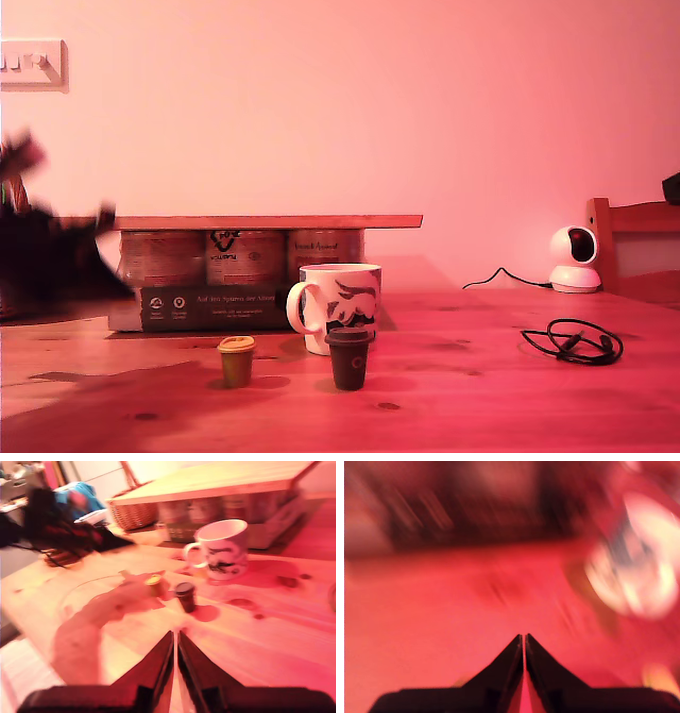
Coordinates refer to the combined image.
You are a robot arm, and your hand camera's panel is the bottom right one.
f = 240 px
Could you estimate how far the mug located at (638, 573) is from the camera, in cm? 22.7
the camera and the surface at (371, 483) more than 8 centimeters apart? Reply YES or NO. YES
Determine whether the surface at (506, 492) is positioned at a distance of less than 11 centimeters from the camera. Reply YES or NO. NO
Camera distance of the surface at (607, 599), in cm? 26.6
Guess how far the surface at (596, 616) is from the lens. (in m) 0.256
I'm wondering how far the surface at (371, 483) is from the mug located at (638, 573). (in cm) 23.5
